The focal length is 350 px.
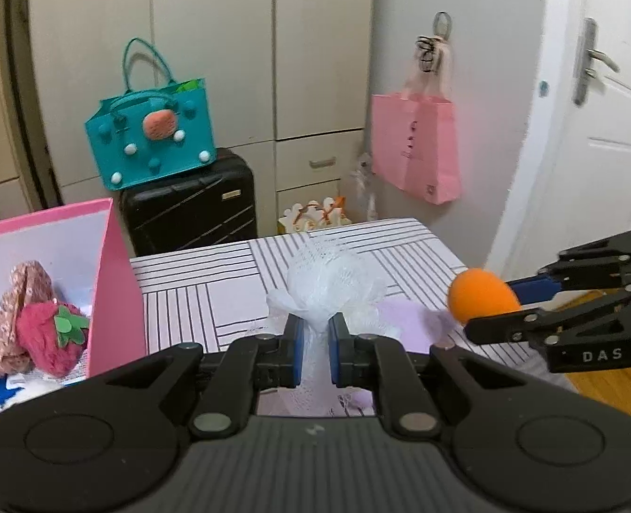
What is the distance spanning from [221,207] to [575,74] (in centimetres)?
95.5

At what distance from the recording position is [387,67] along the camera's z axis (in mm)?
1026

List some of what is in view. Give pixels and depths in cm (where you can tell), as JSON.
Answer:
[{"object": "red strawberry plush", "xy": [52, 338], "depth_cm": 19.4}, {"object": "black suitcase", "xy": [191, 207], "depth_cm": 83.9}, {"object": "teal bag", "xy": [153, 141], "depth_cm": 73.2}, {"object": "white mesh bath puff", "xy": [332, 282]}, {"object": "pink box", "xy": [116, 287], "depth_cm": 21.4}, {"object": "striped table", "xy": [214, 287], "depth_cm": 33.6}]

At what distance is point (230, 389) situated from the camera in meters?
0.072

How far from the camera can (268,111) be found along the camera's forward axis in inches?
40.39

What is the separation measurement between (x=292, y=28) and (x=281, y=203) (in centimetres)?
61.1

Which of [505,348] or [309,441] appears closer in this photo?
[309,441]

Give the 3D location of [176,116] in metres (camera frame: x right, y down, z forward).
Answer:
(-0.322, -0.319, 0.719)

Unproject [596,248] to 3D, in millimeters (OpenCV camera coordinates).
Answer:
(197, -2, 188)

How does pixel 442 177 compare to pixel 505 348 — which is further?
pixel 442 177

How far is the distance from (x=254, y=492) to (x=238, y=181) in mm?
882

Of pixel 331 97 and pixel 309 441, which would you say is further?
pixel 331 97

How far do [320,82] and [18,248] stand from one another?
1.030 m

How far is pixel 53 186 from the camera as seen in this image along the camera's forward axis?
101.4cm

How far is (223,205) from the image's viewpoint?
2.904 ft

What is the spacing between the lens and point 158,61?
77.4 cm

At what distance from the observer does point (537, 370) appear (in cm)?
25.6

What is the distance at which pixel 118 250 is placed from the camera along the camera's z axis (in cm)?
24.2
